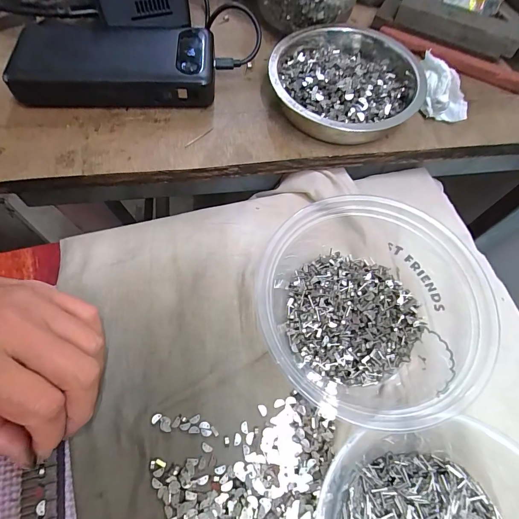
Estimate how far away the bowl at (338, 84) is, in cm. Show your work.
Edges: (269, 82), (427, 82)
Actual span ≈ 12.7 cm
Span in pixels = 427 - 269 = 158 px
Focal length ≈ 340 px
Depth = focal length * actual span / span in pixels = 340 * 12.7 / 158 = 27.3 cm
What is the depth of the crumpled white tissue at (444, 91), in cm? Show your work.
Edges: (428, 50), (427, 117)
Actual span ≈ 5.6 cm
Span in pixels = sqrt((428 - 427)^2 + (117 - 50)^2) = 67 px
Depth = focal length * actual span / span in pixels = 340 * 5.6 / 67 = 28.4 cm
